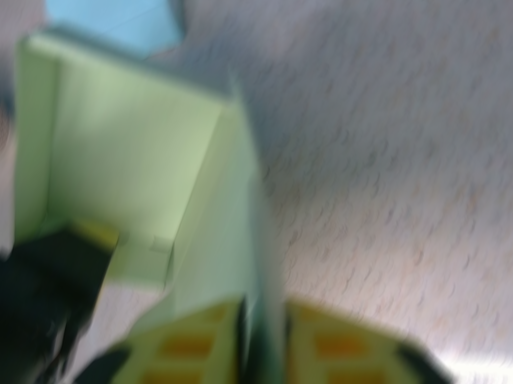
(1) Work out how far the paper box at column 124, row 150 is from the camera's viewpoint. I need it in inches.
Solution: 7.9 in
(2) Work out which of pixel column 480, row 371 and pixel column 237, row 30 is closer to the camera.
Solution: pixel column 480, row 371
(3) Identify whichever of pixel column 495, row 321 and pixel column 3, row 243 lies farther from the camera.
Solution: pixel column 3, row 243
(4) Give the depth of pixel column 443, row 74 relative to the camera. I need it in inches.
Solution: 6.7 in
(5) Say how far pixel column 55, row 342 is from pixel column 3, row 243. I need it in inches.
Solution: 16.2 in
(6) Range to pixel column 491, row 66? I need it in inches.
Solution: 6.2 in
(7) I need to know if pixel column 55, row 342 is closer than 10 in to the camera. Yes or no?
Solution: yes
